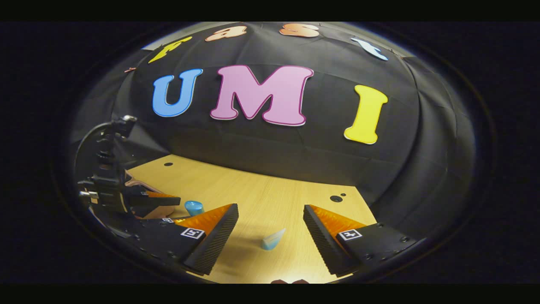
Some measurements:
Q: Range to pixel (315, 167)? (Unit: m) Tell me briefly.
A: The depth of pixel (315, 167) is 0.539 meters.
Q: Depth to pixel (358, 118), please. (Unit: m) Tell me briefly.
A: The depth at pixel (358, 118) is 0.408 meters.
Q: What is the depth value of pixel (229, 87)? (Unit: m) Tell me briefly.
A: The camera is separated from pixel (229, 87) by 0.442 meters.
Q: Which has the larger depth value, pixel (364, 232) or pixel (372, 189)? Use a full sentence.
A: Comparing pixel (372, 189) and pixel (364, 232), the more distant object is pixel (372, 189).
